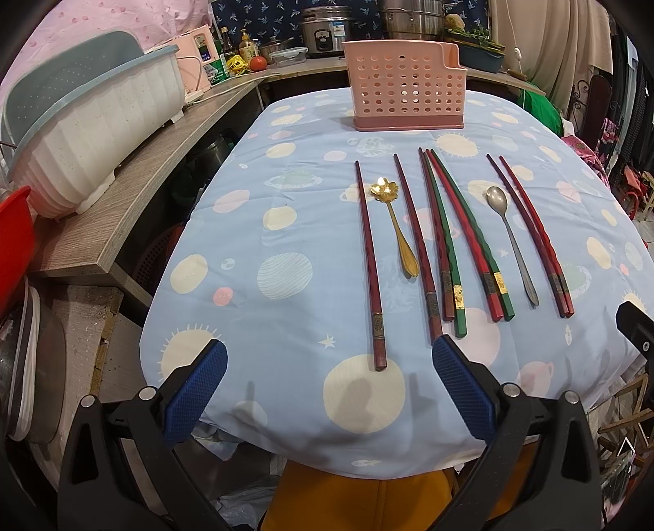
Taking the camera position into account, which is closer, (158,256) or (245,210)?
(245,210)

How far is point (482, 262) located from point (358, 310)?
0.110m

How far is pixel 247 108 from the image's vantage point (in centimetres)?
68.0

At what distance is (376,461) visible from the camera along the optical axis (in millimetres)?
119

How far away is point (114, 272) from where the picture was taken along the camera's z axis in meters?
0.226

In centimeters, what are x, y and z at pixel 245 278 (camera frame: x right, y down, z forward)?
(-7.1, 1.2, 21.0)

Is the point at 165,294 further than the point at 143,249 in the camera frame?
No

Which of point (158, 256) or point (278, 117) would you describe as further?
point (158, 256)

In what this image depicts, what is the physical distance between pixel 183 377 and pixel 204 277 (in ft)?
0.516

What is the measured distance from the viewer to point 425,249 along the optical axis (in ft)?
0.640

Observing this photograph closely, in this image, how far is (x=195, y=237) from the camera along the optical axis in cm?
25.6

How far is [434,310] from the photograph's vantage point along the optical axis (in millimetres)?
162

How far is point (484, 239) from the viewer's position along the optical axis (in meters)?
0.190

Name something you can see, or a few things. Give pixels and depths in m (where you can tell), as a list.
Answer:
- blue tablecloth [285, 319]: 0.182 m
- gold flower spoon [394, 220]: 0.224 m
- wooden counter [122, 196]: 0.235 m
- pink perforated utensil basket [404, 97]: 0.296 m
- steel spoon [509, 237]: 0.192 m
- white dish rack [94, 122]

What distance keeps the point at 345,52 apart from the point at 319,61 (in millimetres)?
689

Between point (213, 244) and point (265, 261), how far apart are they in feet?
0.233

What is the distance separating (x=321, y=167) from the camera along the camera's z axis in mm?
296

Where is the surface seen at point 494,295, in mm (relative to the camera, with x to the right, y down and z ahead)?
(125, 23, 158)
